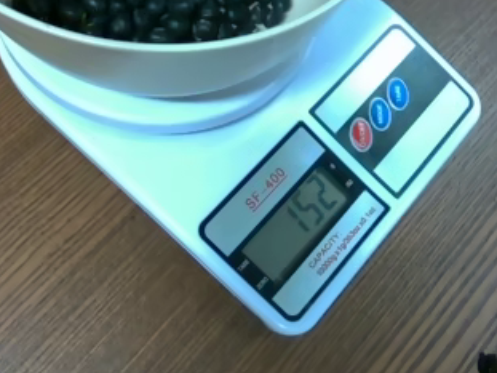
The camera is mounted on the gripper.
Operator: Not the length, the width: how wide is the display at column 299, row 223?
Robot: About 20 mm.
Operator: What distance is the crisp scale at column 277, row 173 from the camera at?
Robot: About 222 mm.
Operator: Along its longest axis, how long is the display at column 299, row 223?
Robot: About 51 mm.
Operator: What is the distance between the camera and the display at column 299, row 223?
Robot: About 220 mm.
